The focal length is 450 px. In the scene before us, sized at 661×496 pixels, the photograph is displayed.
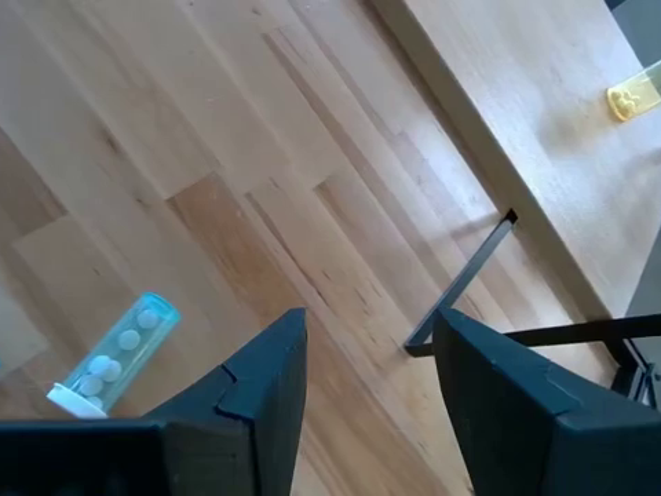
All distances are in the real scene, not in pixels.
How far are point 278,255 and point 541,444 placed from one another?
0.234 metres

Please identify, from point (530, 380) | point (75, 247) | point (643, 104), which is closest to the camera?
point (530, 380)

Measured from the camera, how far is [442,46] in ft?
0.605

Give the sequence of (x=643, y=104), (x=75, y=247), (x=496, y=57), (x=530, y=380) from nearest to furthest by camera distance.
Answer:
1. (x=530, y=380)
2. (x=496, y=57)
3. (x=75, y=247)
4. (x=643, y=104)

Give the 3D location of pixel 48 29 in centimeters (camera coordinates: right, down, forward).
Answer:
(-15.7, -12.1, 24.8)

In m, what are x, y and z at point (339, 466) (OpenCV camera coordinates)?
(0.005, 0.132, 0.269)

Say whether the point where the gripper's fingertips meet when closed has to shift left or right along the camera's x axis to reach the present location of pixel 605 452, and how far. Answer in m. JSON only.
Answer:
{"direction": "right", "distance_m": 0.019}

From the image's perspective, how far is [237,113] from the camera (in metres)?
0.298

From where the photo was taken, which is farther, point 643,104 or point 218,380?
point 643,104

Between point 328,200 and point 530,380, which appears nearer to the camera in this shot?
point 530,380

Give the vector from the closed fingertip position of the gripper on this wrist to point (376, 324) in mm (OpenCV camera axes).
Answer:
(20, 35, 202)

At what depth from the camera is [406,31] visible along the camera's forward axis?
0.611 ft

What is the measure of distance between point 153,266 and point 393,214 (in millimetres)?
183

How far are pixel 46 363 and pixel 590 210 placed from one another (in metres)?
0.267

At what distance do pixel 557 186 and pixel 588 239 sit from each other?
0.096 feet

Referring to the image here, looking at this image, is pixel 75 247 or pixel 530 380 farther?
pixel 75 247

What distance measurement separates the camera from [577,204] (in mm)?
208

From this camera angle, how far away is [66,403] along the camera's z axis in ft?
0.631

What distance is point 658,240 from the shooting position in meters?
0.243

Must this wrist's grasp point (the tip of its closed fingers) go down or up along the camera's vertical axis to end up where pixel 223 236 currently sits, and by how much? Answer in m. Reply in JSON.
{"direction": "up", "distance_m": 0.026}

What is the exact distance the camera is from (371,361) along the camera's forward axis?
11.84 inches

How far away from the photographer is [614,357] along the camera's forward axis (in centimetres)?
45.3

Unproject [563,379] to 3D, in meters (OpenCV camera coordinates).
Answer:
(0.036, 0.020, 0.068)

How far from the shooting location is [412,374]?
1.039 ft

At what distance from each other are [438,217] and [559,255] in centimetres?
18.0

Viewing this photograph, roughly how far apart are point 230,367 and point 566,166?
200 mm

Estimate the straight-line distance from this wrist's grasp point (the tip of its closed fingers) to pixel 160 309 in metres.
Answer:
0.153
